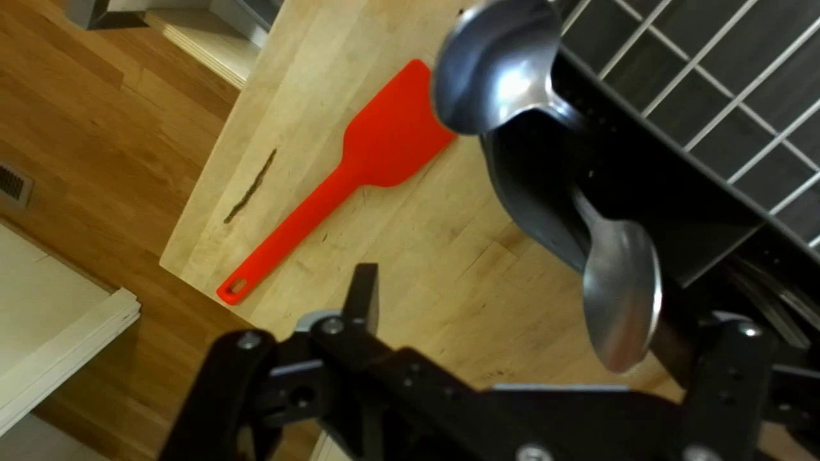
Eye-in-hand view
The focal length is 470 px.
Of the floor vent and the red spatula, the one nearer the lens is the red spatula.
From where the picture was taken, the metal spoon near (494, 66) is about 12 cm away.
